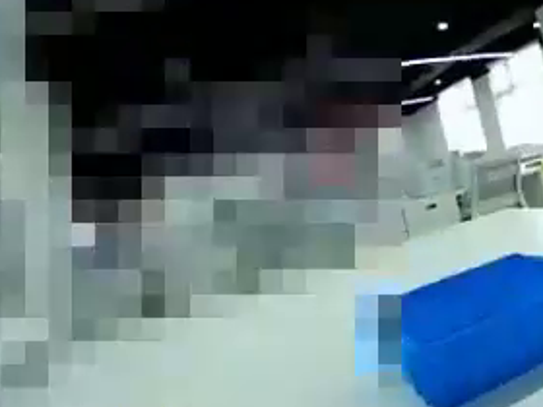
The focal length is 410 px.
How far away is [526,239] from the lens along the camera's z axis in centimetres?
76.9

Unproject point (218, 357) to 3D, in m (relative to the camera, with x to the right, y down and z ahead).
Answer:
(-0.106, 0.256, 0.673)

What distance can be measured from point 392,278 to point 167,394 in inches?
20.40

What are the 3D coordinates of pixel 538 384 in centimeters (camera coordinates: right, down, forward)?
(22.9, 16.7, 28.5)

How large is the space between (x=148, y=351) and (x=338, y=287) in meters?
0.460

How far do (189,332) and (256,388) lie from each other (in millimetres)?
451

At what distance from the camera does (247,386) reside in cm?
51.9

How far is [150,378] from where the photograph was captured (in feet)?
2.179

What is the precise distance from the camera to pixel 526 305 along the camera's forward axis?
1.007ft

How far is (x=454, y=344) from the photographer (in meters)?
0.304

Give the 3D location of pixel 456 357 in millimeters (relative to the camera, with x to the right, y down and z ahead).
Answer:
(151, 133, 305)

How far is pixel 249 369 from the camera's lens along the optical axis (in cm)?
58.2

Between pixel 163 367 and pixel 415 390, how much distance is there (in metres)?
0.504

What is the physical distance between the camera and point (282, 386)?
487 millimetres

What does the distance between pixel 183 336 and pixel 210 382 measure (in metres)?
0.336

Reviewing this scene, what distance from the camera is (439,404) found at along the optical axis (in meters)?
0.310

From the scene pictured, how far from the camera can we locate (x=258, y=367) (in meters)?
0.578

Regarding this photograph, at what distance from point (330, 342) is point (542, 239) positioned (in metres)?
0.522
